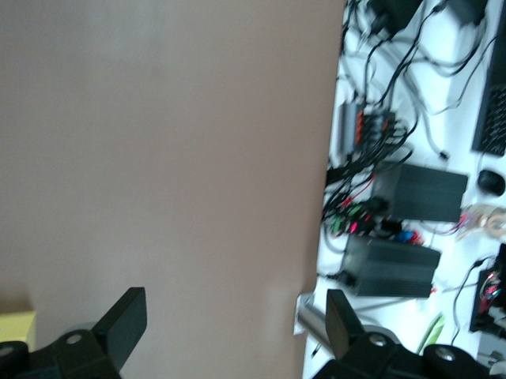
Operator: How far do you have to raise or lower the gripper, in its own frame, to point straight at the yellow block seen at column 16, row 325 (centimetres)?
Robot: 12.5 down
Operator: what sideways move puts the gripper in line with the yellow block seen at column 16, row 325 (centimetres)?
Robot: 29.2 to the left
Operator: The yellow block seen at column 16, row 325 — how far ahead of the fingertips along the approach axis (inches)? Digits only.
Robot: 8.3
